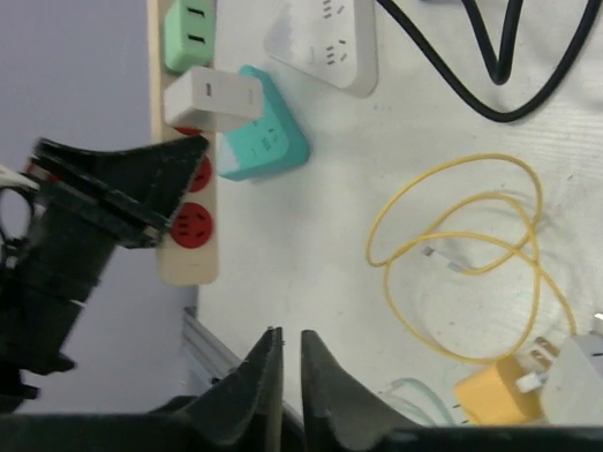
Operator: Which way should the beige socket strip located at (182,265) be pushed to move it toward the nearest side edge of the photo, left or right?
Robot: Left
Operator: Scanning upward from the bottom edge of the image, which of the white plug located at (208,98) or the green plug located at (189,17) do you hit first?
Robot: The white plug
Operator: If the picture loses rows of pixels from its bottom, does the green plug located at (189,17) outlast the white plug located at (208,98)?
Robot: Yes
